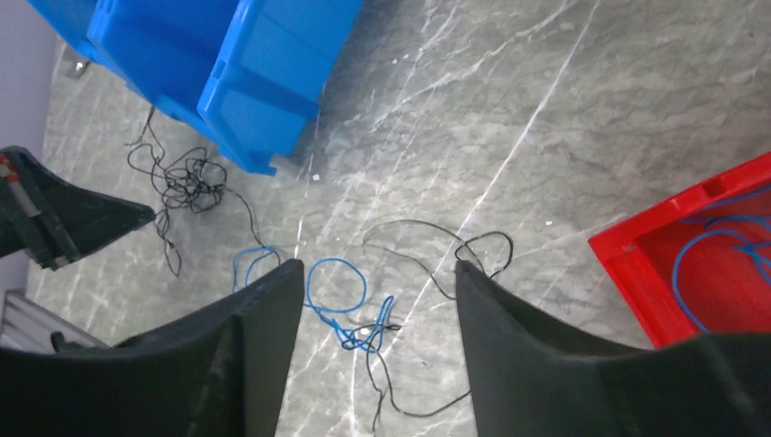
Q1. Should you shift left or right to be lined up with the red tray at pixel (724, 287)?
A1. right

Q2. How far should I advance the hand so its fingertips are level with the blue bin at pixel (225, 61)? Measure in meters.
A2. 0.16 m

Q3. what's the forward distance to the red tray from the fingertips along the gripper's axis
Measure in meters.
A3. 0.03 m

Q4. does the gripper need to shift right to line up with the blue bin at pixel (225, 61)
A4. no

